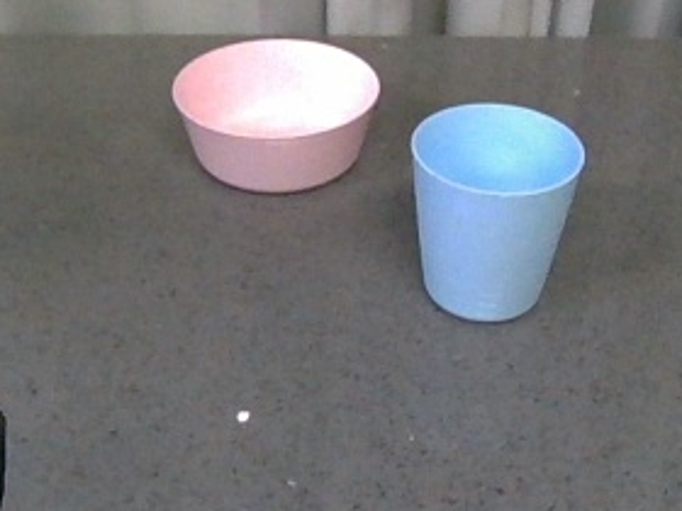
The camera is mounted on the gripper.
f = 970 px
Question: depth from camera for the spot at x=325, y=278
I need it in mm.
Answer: 493 mm

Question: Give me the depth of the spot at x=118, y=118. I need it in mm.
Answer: 624 mm

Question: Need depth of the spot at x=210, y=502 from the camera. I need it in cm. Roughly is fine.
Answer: 38 cm

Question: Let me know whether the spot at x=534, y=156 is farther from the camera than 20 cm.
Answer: yes

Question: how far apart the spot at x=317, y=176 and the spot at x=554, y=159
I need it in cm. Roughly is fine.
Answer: 15 cm

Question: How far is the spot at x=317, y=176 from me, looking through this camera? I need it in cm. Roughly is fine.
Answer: 55 cm

